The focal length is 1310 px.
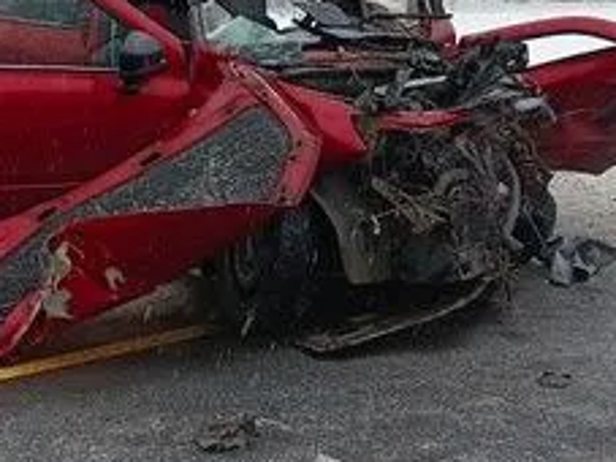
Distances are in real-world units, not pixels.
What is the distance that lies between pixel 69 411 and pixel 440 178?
1691 millimetres

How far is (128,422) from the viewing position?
436 centimetres

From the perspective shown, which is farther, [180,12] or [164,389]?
[180,12]

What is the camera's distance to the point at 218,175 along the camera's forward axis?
4.63 meters

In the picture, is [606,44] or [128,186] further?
[606,44]

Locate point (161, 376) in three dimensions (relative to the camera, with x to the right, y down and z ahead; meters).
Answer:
(-0.55, 0.54, 4.84)

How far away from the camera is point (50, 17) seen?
531cm

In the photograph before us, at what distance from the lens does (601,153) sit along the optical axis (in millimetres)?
6606

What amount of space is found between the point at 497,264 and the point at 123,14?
182 cm

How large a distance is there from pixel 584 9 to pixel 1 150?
1112 inches

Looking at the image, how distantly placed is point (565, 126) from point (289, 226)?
6.57 feet

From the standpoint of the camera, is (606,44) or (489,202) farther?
(606,44)

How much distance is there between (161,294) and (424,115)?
1.62 meters

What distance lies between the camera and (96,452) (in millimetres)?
4087

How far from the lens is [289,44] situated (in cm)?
568

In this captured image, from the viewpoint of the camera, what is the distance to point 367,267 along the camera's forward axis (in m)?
5.01

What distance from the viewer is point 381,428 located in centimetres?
434

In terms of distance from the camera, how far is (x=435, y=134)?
16.7 ft

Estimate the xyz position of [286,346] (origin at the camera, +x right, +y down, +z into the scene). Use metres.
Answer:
(-0.09, 0.46, 5.17)

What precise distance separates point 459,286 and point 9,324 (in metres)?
1.91

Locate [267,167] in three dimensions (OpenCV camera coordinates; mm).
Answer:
(-144, -222, 4575)
